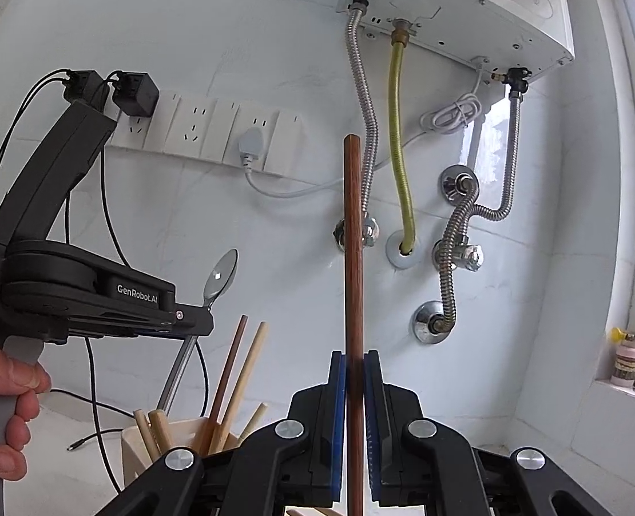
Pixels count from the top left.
<question>Determine whether the spot at column 380, row 58 is located at a distance greater than 200 millimetres from the camera. Format: JSON</question>
<answer>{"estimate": true}</answer>
<question>Where along the depth axis is the spot at column 588, row 290, counting from the camera, in mm? Format: JSON</question>
<answer>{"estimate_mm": 426}</answer>
<question>When you look at this photo, can you tell me which of the two, the spot at column 280, row 477 or the spot at column 583, row 250, is positioned farther away from the camera that took it? Format: JSON</question>
<answer>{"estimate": "spot at column 583, row 250"}</answer>
